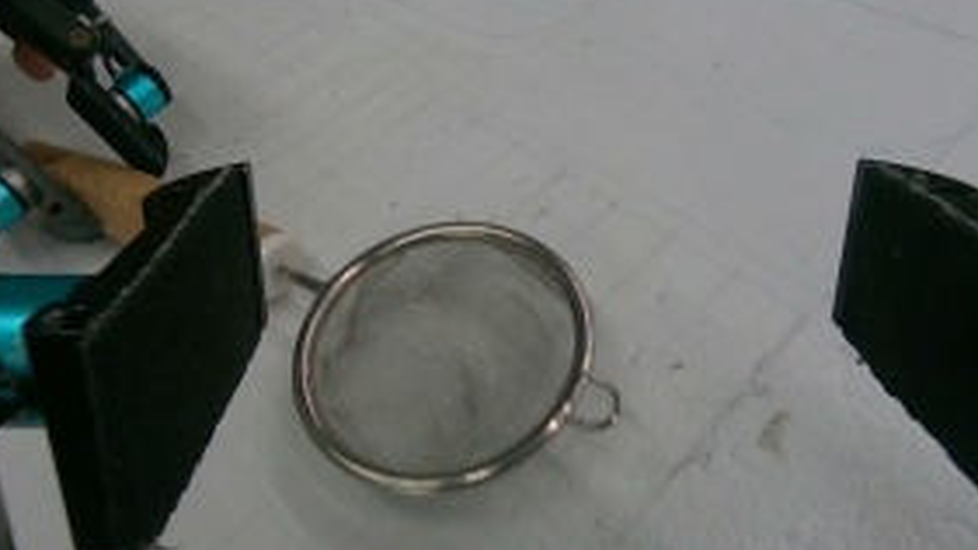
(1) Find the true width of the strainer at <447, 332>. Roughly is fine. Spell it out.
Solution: seventy-two millimetres
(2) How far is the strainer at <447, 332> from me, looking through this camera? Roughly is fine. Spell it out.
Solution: one hundred ninety-three millimetres
